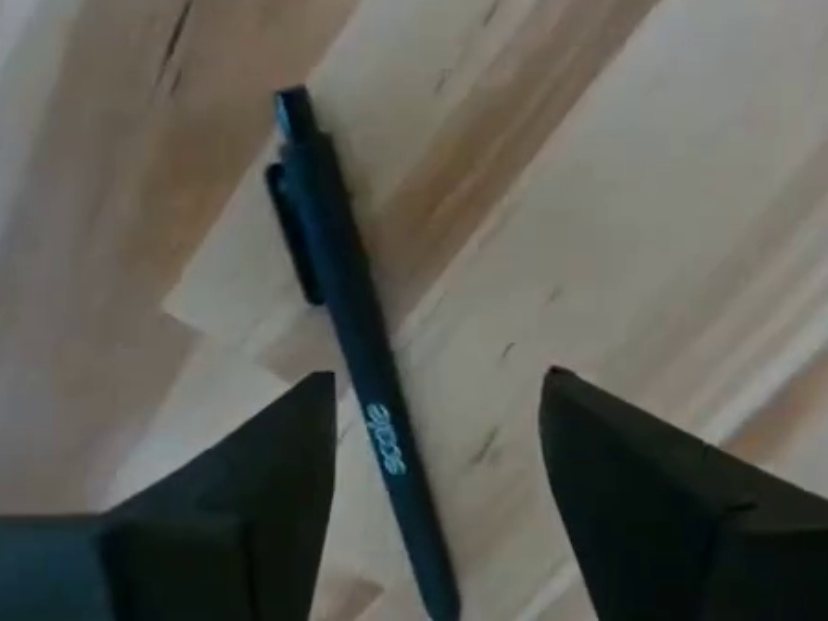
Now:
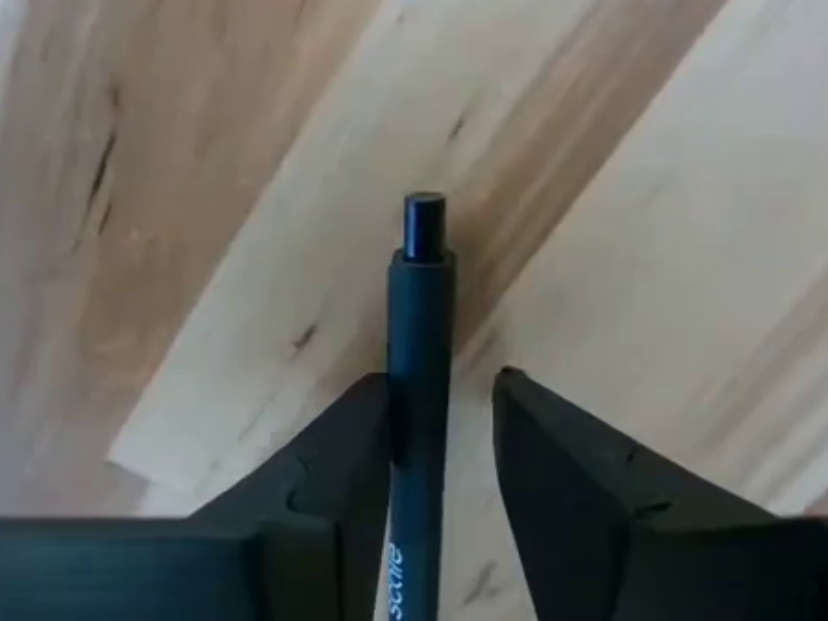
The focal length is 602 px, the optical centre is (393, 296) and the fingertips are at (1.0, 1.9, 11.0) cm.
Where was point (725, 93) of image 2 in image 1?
[713, 8]
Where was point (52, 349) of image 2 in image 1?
[122, 199]
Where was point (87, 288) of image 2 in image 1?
[156, 145]
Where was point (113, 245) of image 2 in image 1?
[182, 106]
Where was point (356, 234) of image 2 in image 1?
[396, 109]
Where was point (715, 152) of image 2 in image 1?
[703, 61]
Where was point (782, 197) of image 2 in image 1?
[762, 102]
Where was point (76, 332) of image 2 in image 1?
[143, 186]
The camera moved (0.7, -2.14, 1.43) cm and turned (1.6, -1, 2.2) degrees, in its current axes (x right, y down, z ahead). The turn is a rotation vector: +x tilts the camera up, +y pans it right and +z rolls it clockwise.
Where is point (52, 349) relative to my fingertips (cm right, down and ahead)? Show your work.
Same point in image 1: (122, 199)
Lens distortion: small
With the camera's turn undone = (122, 199) rotated by (-1.6, 1, -2.2) degrees = (132, 227)
Parallax in y = 227 - 349 = -122 px
Pixels from centre = 227 - 296 = -69 px
Depth = (focal length × move down - pixels from centre × move ahead) / parallax = (602 × (-2.14) - (-69) × 1.43) / (-122) = (-1288.28 - (-98.67)) / (-122) = -1189.61 / (-122) = 9.8 cm
Right of the camera = (x - centre x) × depth / focal length = (52 - 393) × 9.8 / 602 = -5.6 cm
Down from the camera = (y - centre y) × depth / focal length = (349 - 296) × 9.8 / 602 = 0.9 cm
From the fingertips = (right, down, depth) - fingertips = (-5.6, 0.9, 9.8) - (1.0, 1.9, 11.0) = (-6.6, -1.0, -1.2) cm
Between the fingers? no
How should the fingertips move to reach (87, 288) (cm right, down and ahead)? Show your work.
Same point in image 1: (156, 145)
Lens distortion: small
With the camera's turn undone = (156, 145) rotated by (-1.6, 1, -2.2) degrees = (164, 173)
Parallax in y = 173 - 288 = -115 px
Pixels from centre = 173 - 296 = -123 px
Depth = (focal length × move down - pixels from centre × move ahead) / parallax = (602 × (-2.14) - (-123) × 1.43) / (-115) = (-1288.28 - (-175.89)) / (-115) = -1112.39 / (-115) = 9.7 cm
Right of the camera = (x - centre x) × depth / focal length = (87 - 393) × 9.7 / 602 = -4.9 cm
Down from the camera = (y - centre y) × depth / focal length = (288 - 296) × 9.7 / 602 = -0.1 cm
From the fingertips = (right, down, depth) - fingertips = (-4.9, -0.1, 9.7) - (1.0, 1.9, 11.0) = (-5.9, -2.0, -1.3) cm
Between the fingers? no
